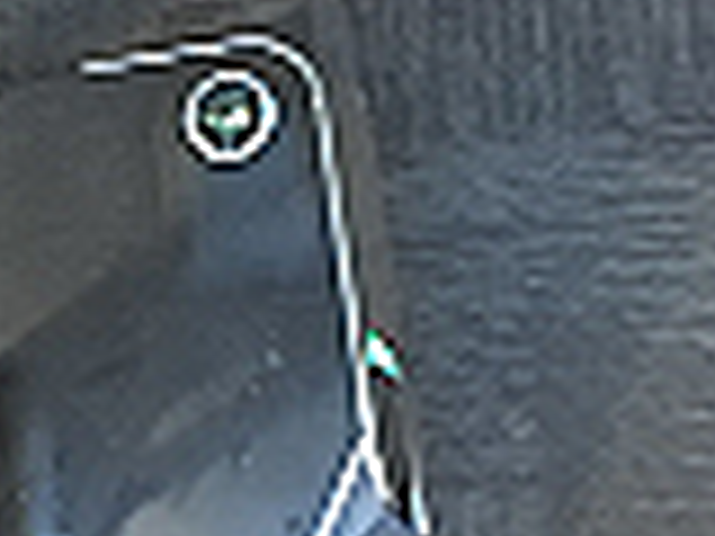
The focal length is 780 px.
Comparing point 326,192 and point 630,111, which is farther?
point 630,111

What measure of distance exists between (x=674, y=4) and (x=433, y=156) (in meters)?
0.23

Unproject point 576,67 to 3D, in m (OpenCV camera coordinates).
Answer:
(0.186, -0.176, 0.721)

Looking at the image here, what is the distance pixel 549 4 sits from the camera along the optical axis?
725mm

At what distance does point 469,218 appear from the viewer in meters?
0.72

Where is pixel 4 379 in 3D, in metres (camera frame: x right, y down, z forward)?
(-0.214, 0.070, 0.451)

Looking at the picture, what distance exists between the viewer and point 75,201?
1.541 ft

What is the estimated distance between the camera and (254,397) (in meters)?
0.44

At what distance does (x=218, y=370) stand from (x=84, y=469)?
97mm

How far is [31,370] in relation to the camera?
450 mm

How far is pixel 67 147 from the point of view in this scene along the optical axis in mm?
477

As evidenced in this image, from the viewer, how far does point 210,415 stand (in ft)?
1.44

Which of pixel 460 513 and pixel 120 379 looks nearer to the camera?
pixel 120 379

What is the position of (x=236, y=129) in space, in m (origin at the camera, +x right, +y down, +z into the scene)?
(-0.072, -0.083, 0.459)

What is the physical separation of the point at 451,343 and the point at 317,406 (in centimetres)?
29.9

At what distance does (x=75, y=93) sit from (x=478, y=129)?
37.4 cm

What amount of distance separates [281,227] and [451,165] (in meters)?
0.30

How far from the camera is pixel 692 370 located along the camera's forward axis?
27.70 inches

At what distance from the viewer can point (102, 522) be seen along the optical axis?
431 millimetres

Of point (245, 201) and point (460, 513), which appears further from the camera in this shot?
point (460, 513)

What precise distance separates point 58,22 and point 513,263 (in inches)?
19.97
